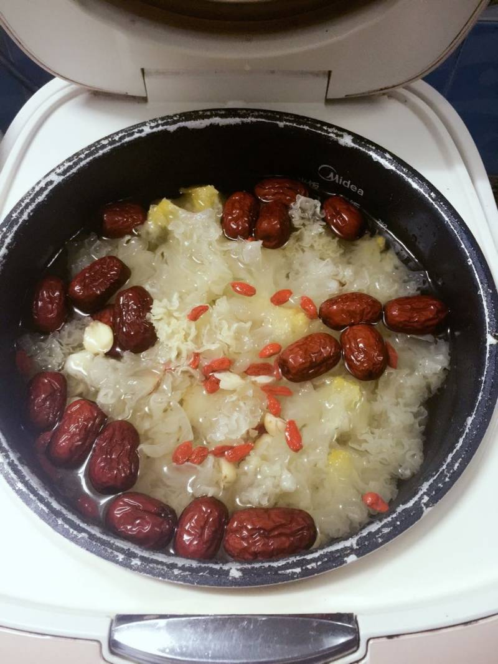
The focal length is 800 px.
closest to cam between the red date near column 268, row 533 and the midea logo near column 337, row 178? Pretty sure it's the red date.
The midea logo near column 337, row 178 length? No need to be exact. 3 cm, roughly.
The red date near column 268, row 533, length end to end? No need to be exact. It's 4 cm long.
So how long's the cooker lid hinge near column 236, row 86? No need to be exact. About 10 cm, I think.
